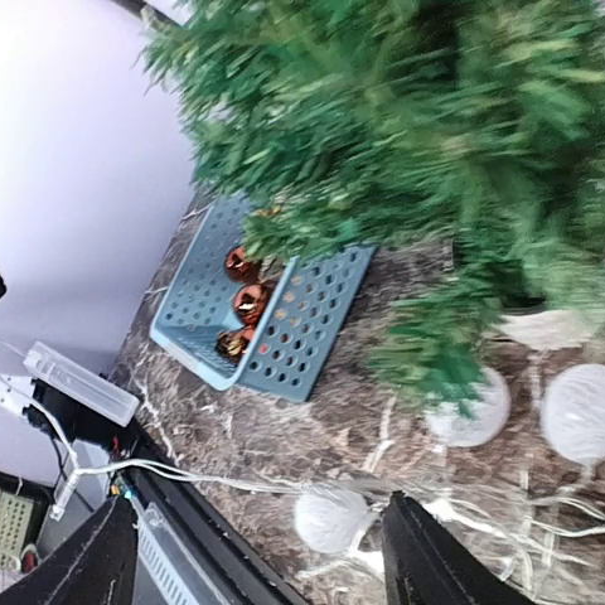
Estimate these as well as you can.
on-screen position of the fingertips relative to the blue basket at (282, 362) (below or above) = below
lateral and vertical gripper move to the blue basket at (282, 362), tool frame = 1 inch right; 4 inches down
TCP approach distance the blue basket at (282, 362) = 9 inches
